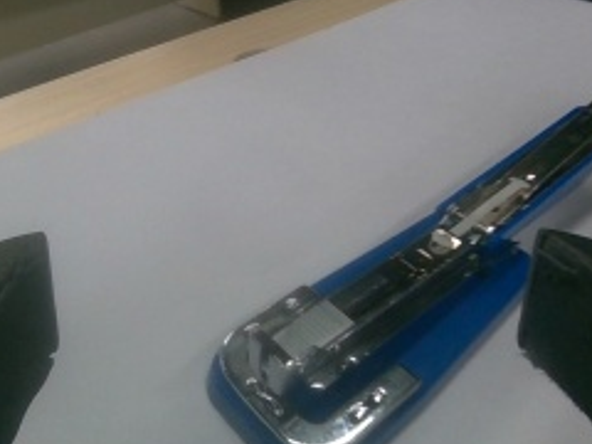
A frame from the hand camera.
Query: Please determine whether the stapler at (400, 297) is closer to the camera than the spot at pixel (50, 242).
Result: yes
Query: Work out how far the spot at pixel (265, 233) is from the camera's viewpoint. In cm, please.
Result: It's roughly 24.1 cm from the lens.
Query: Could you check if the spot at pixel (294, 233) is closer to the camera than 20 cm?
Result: no
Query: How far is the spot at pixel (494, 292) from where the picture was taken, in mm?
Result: It's roughly 210 mm from the lens.
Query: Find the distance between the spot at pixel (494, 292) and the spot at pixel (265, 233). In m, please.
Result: Roughly 0.096 m.
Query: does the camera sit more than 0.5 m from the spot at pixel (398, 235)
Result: no
